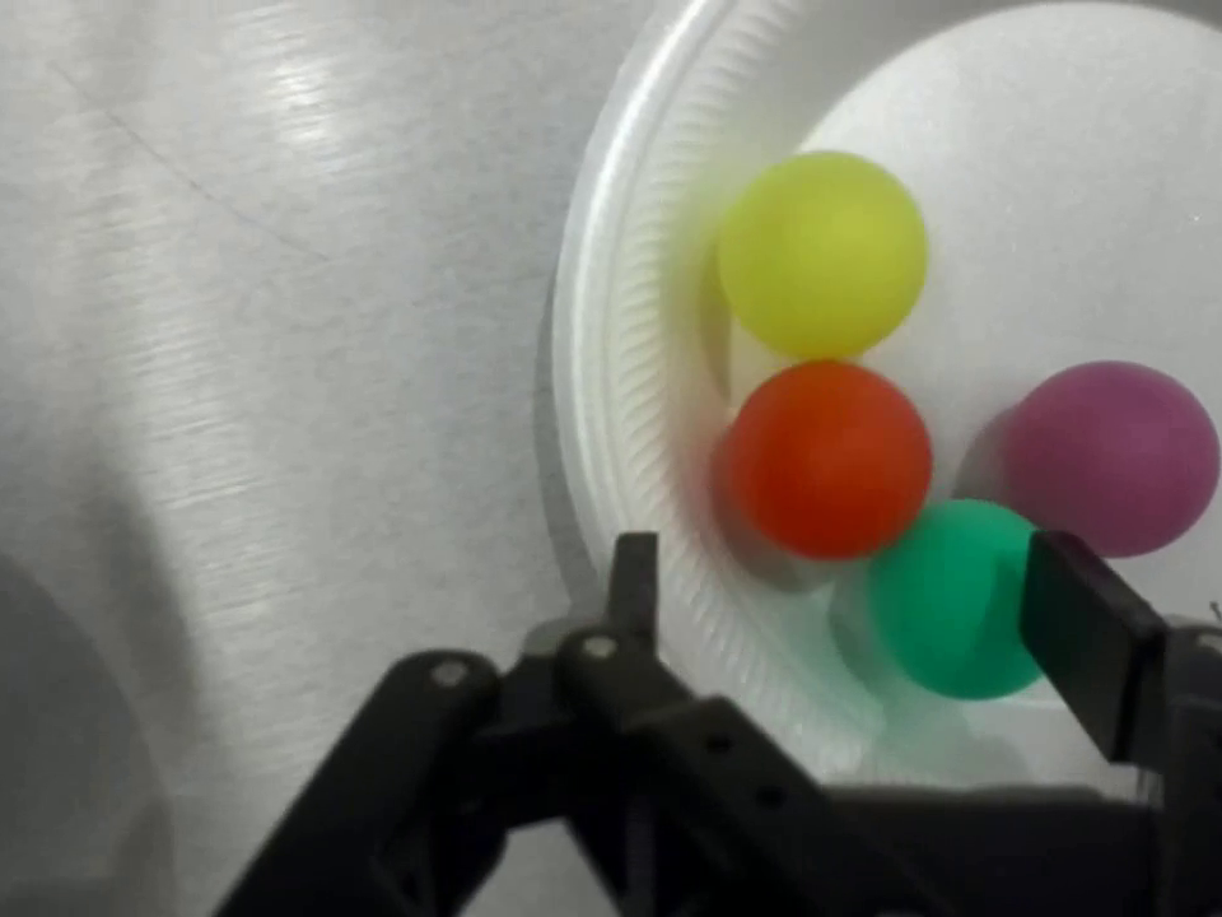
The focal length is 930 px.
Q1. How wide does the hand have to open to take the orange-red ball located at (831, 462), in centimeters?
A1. 3.8 centimeters

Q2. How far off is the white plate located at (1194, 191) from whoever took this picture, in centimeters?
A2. 20.1 centimeters

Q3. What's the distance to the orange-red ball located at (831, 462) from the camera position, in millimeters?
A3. 165 millimeters

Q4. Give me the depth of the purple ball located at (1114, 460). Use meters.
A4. 0.166 meters

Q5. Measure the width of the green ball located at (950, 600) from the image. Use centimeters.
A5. 2.7 centimeters

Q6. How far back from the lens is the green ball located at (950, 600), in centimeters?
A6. 16.7 centimeters

